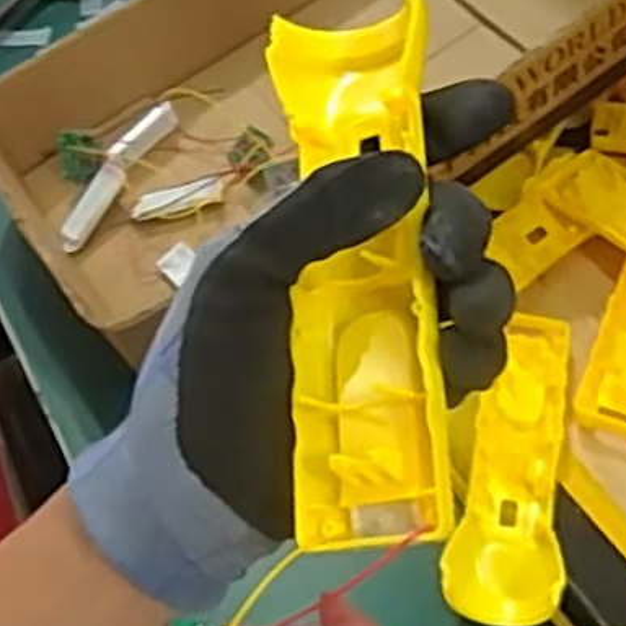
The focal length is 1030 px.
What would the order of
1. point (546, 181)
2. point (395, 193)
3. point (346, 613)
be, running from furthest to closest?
point (546, 181)
point (346, 613)
point (395, 193)

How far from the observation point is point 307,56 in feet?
1.060

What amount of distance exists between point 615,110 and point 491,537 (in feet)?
1.028

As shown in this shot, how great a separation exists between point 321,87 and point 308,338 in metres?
0.086

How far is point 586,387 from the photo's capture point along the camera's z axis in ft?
1.685

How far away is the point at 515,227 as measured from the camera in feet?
1.917

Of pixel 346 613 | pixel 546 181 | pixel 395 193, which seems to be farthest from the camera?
pixel 546 181

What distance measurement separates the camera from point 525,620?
1.484 ft

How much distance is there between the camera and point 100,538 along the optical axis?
0.303m

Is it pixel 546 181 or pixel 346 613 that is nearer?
pixel 346 613

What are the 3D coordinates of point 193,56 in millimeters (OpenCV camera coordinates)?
(-80, -172, 680)

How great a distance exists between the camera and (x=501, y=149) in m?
0.577

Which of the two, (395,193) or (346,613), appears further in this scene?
(346,613)

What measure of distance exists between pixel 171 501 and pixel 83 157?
38.6 centimetres

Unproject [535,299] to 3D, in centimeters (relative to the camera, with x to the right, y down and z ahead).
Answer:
(12.5, -0.8, 57.2)

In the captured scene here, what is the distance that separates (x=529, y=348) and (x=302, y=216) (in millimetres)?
296

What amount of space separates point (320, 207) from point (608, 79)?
0.385m

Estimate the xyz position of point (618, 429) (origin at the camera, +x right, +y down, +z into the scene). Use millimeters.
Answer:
(151, 57, 506)

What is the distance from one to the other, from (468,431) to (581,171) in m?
0.183

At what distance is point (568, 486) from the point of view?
49.5cm

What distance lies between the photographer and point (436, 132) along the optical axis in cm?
29.6

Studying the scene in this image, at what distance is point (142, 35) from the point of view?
65.2 cm
